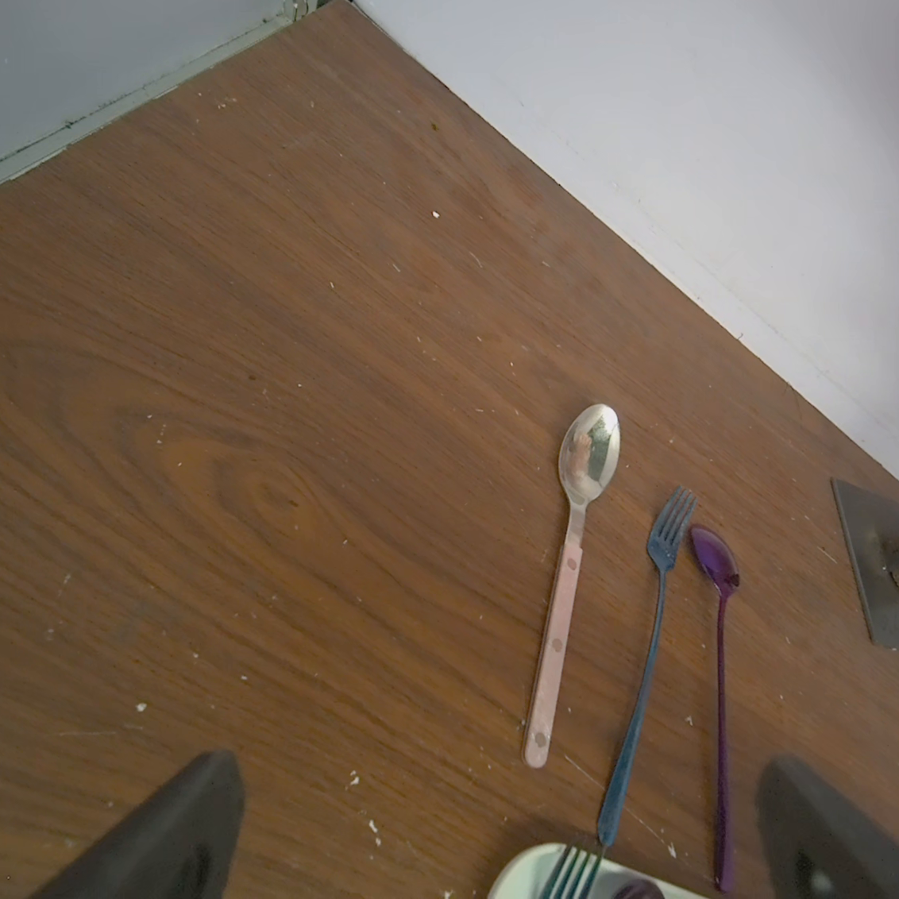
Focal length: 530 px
Input: Please determine whether the fork at (676, 513) is within 180 millimeters of the gripper's fingertips in straight-line distance. (yes/no)
Output: no
Input: Is the straight-line separation between the purple spoon at (712, 556) and the gripper's fingertips more than 230 millimeters? (yes/no)
Output: yes
Input: The camera is staying still. Which way should the silver spoon at (591, 447) move so it's centred from side to side in the photo?
Output: left
